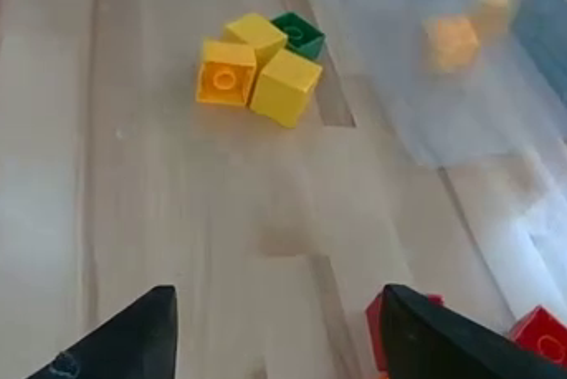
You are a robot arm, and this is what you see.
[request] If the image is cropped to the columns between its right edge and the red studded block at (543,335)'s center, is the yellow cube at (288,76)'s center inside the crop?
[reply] no
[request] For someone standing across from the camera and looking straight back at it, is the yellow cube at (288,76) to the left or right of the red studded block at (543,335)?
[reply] right
